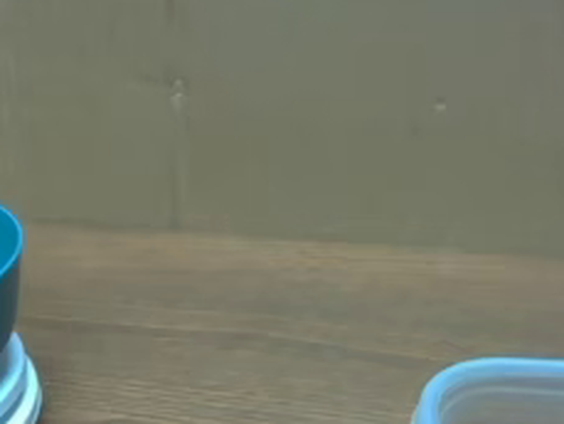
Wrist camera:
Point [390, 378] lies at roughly 0.46 m from the camera.
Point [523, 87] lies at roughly 0.57 m from the camera.
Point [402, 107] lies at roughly 0.59 m from the camera.
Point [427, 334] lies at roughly 0.51 m from the camera.
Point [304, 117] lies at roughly 0.60 m from the camera.
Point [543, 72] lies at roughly 0.57 m from the camera.
